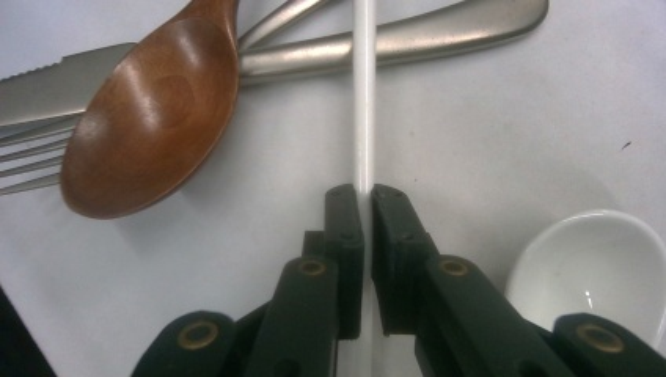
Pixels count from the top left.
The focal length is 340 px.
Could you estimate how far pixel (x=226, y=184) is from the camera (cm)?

11.7

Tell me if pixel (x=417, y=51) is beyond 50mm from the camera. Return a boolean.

True

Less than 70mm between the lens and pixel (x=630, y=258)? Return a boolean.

False

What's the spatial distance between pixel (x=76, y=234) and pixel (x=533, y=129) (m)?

0.160

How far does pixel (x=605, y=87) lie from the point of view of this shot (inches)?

4.4

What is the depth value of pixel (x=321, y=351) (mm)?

46

